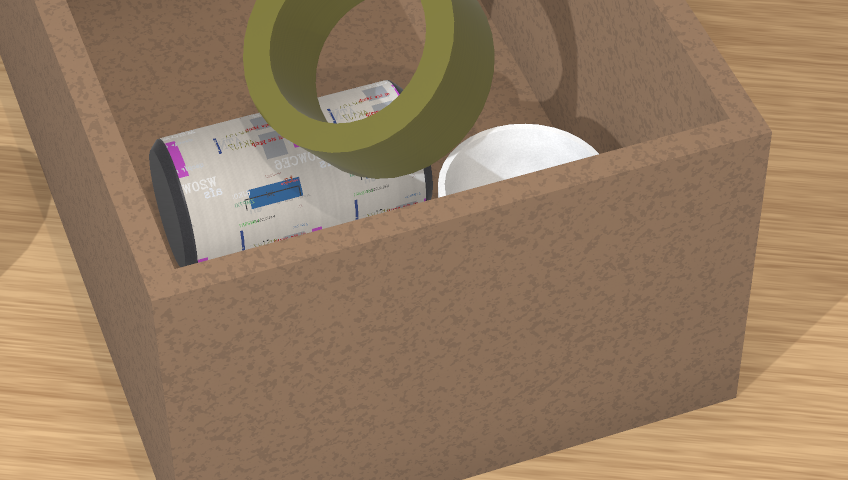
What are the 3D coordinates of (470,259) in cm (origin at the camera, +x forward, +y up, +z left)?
(98.4, -0.8, -1.9)

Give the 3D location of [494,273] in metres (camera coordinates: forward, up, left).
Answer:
(0.995, -0.014, -0.029)

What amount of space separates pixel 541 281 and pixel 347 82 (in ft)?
0.920

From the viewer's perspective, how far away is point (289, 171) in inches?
44.60

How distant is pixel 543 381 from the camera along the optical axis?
105.9 cm

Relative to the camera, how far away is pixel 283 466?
3.399 ft

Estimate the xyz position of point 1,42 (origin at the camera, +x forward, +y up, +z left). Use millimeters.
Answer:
(1253, 100, 215)

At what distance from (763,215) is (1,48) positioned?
397 mm

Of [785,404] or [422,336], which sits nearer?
[422,336]

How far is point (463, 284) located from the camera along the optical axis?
993 mm

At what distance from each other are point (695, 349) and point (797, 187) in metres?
0.161

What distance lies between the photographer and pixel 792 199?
1.203 m

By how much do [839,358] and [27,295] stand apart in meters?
0.381

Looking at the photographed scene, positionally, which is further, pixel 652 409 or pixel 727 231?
pixel 652 409

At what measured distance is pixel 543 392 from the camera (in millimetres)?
1064

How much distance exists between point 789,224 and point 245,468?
0.317 metres

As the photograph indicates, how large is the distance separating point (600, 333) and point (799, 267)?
164 mm

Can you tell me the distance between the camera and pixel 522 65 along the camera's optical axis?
1258mm

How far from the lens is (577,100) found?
1186 mm

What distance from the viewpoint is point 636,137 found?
3.664 ft
